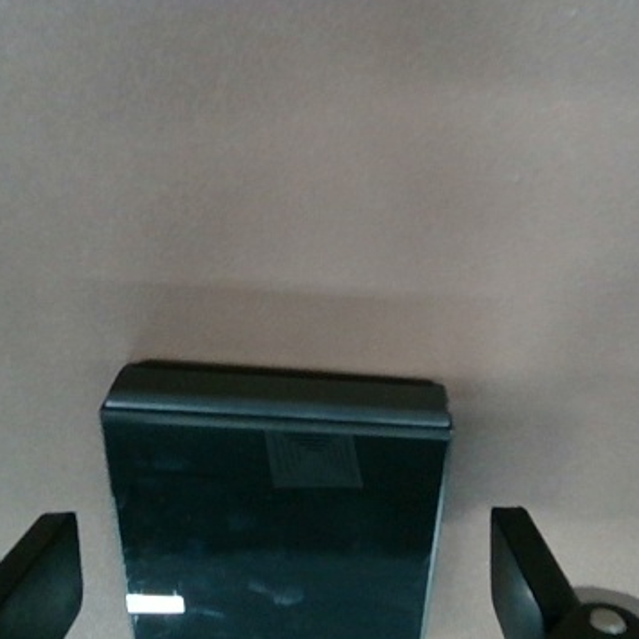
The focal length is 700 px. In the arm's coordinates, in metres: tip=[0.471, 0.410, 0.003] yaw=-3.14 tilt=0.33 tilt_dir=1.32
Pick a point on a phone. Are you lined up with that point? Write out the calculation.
Phone: pixel (278, 546)
Going straight down, the gripper lands at: (286, 522)
Gap right in the image ≈ 0.000 m
Gap up in the image ≈ 0.005 m (measured in the arm's xy plane; from this camera angle, the point appears below the landing spot)
Image right, in the arm's axes = (cos(yaw), sin(yaw)) = (cos(-3.14), sin(-3.14)) = (-1.000, -0.002)
Image up, in the arm's axes = (-sin(yaw), cos(yaw)) = (0.002, -1.000)
Move = gap right × image right + gap up × image up = 0.000 × (-1.000, -0.002) + 0.005 × (0.002, -1.000) = (0.000, -0.005) m
Goal = tip + move = (0.471, 0.410) + (0.000, -0.005) = (0.471, 0.405) m
Distance to move = √(0.000² + (-0.005)²) = 0.005 m
Lined up (within 0.02 m)? 0.005 < 0.02, so yes
